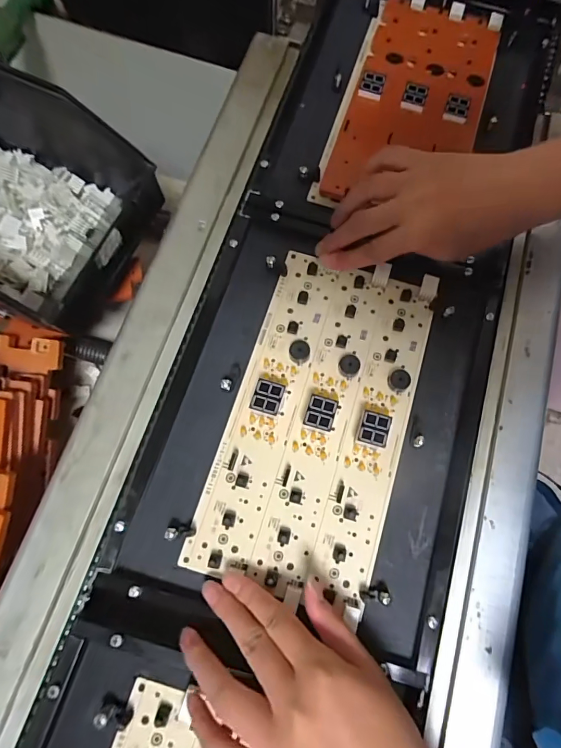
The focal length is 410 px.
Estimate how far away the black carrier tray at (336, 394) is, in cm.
31.1
